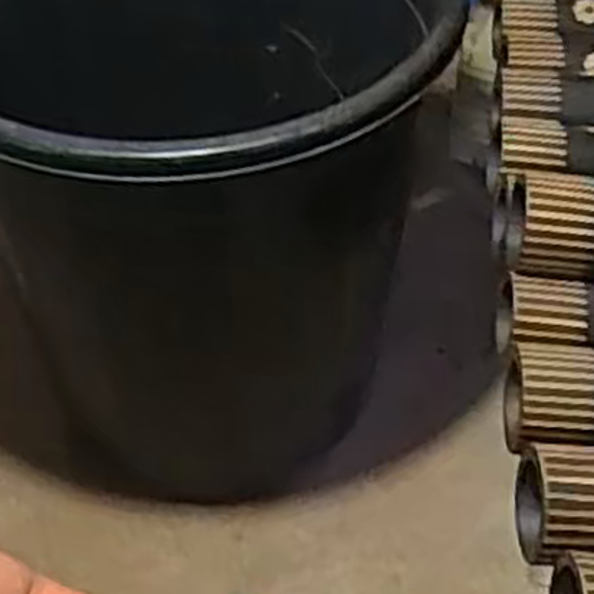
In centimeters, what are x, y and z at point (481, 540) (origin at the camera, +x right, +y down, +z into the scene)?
(18.4, 24.3, 107.5)

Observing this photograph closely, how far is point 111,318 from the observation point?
106.2cm

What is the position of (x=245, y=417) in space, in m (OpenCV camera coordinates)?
(-0.055, 0.128, 1.130)

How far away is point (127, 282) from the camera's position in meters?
1.023

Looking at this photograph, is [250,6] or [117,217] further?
[250,6]

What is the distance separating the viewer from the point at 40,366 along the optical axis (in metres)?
1.187

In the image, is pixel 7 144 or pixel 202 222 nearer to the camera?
pixel 7 144

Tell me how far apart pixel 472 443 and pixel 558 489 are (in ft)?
2.048

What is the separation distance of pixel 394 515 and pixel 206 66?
0.519 metres

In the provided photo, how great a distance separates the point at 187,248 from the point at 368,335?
203 mm

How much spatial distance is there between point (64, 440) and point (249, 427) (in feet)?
0.742

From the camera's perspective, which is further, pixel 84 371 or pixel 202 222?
pixel 84 371

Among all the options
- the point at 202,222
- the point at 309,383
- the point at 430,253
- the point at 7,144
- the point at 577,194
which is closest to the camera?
the point at 577,194

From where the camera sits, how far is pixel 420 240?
1.395 meters

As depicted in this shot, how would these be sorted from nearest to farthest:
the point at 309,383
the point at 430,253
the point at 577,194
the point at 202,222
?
the point at 577,194 → the point at 202,222 → the point at 309,383 → the point at 430,253

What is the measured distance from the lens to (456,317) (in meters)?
1.372

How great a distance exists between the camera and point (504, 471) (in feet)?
3.624

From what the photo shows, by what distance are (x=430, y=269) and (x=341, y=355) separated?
362 mm

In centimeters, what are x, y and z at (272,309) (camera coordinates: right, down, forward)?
(-2.4, 1.2, 102.5)

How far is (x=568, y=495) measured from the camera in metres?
0.500

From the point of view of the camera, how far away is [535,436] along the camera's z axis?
1.720 feet

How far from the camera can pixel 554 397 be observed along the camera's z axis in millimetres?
541

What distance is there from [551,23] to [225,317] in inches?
17.16
